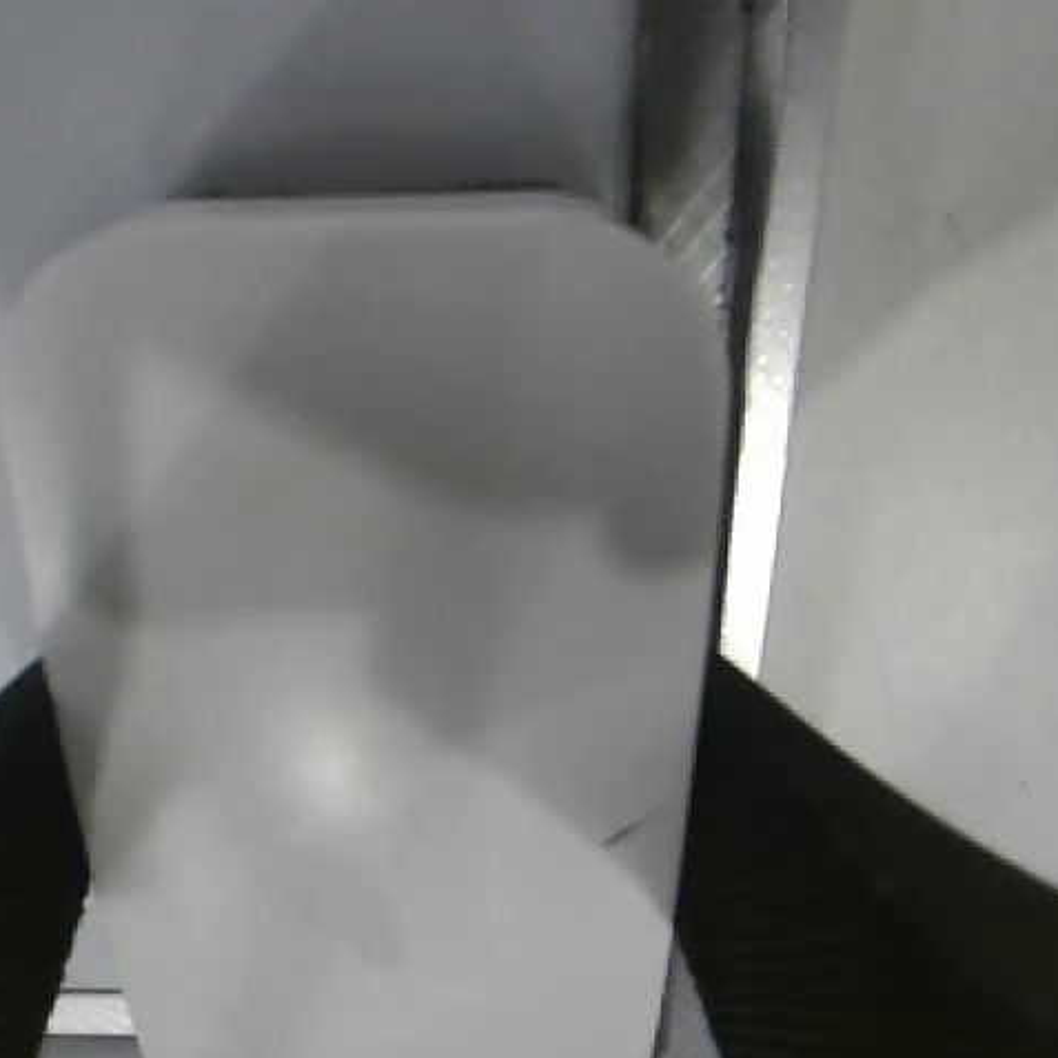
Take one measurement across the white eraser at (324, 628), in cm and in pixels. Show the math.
Physical span ≈ 5.9 cm
Edge pixels: (49, 628), (706, 628)
Apparent span = 706 - 49 = 657 px
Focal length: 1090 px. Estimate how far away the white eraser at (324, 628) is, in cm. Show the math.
Distance from the camera = focal length * physical span / apparent span = 1090 * 5.9 / 657 = 9.8 cm
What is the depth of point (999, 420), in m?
0.126
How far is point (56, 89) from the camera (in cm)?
10.4
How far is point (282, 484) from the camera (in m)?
0.092
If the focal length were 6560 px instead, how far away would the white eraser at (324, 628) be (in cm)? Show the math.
Distance from the camera = focal length * physical span / apparent span = 6560 * 5.9 / 657 = 58.9 cm
